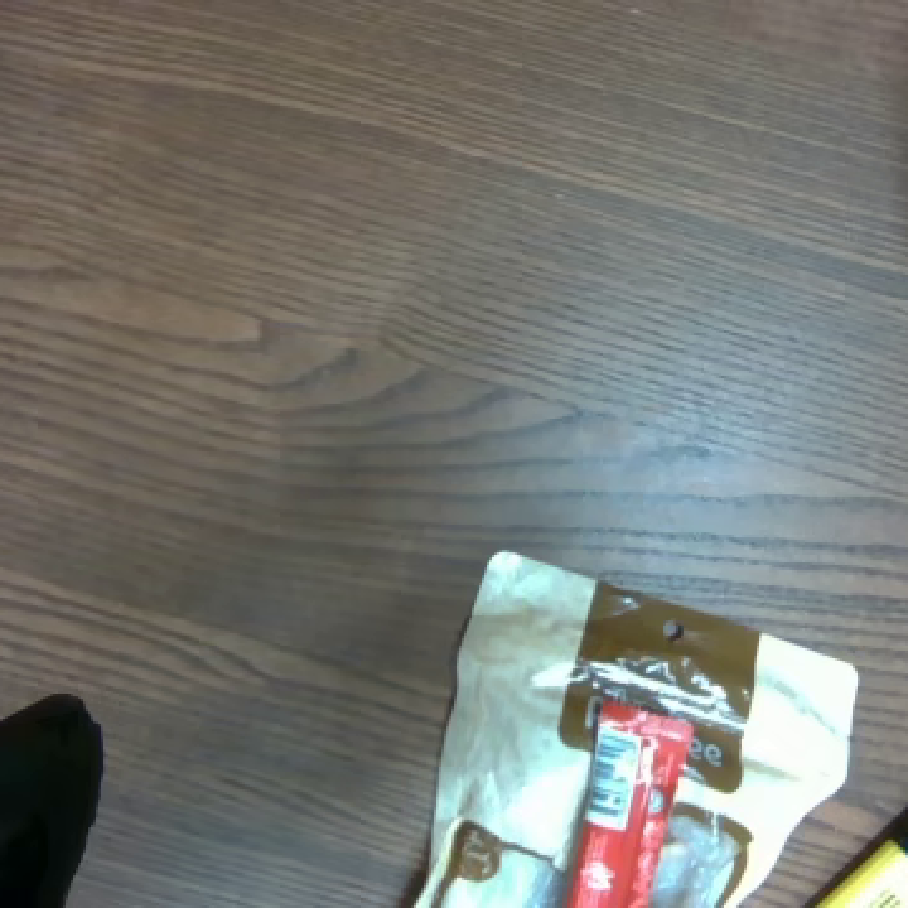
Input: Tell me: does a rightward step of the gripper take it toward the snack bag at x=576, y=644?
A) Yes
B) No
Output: A
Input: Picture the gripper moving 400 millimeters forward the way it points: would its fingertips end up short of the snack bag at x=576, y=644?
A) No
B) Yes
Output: A
